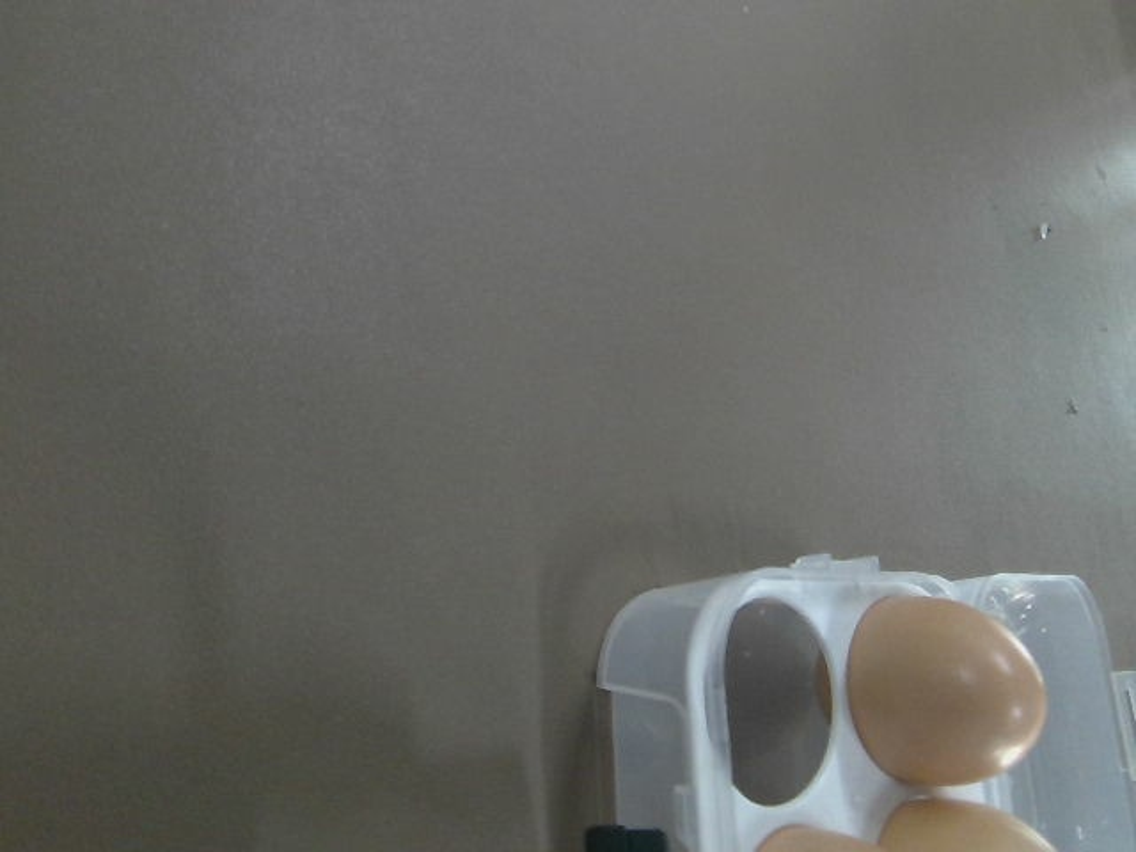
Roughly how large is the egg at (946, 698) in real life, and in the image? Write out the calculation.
Physical span: about 4.0 cm
Endpoints: (946, 600), (946, 785)
Span in the image = 785 - 600 = 185 px
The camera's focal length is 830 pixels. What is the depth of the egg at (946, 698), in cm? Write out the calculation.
Depth = focal length * physical span / span in the image = 830 * 4.0 / 185 = 17.9 cm
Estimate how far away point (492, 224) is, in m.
0.198
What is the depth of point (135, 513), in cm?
13.8
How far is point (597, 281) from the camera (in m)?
0.215
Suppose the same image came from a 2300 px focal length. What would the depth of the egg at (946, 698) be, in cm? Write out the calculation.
Depth = focal length * physical span / span in the image = 2300 * 4.0 / 185 = 49.7 cm
